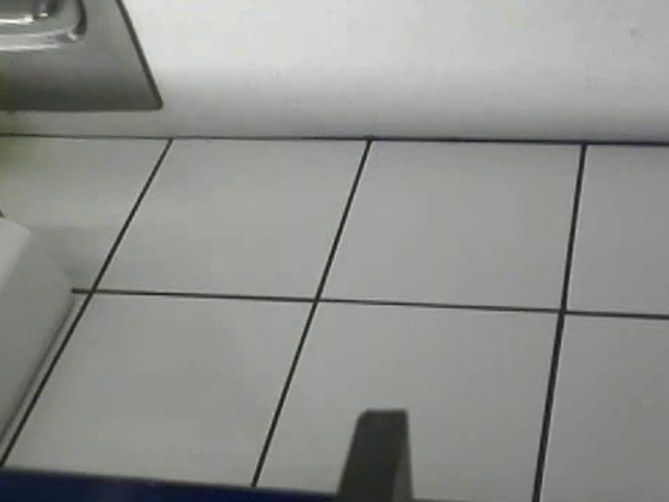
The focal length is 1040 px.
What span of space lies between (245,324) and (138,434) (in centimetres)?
12.5

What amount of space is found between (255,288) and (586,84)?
33.1 cm

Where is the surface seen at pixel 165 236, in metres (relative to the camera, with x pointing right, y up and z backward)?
(-0.148, 0.012, -0.966)

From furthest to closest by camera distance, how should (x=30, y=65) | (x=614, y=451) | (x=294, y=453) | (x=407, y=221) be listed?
(x=30, y=65), (x=407, y=221), (x=294, y=453), (x=614, y=451)

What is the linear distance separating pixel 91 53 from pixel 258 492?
75.2 centimetres

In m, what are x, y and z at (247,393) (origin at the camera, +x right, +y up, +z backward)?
(-0.065, -0.110, -0.807)

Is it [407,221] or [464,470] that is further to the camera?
[407,221]

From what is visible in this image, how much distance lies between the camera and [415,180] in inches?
37.41

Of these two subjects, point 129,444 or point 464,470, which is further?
point 129,444

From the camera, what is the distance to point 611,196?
0.879 metres

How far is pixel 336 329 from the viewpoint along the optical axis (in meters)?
0.832

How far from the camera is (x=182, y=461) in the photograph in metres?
0.773

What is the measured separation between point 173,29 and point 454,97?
0.254 m

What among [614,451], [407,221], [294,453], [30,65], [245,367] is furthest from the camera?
[30,65]

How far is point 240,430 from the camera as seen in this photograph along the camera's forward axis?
78.1cm

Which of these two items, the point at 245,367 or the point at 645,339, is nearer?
the point at 645,339

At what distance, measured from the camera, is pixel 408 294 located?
0.845 metres

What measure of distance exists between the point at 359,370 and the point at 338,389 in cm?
2.3

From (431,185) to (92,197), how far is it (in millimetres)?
324

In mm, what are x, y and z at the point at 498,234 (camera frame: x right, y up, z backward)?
(139, 14, -877)

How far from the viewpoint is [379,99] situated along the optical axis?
0.964m

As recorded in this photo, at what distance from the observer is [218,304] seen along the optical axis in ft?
2.906

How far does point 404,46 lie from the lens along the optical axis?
912mm
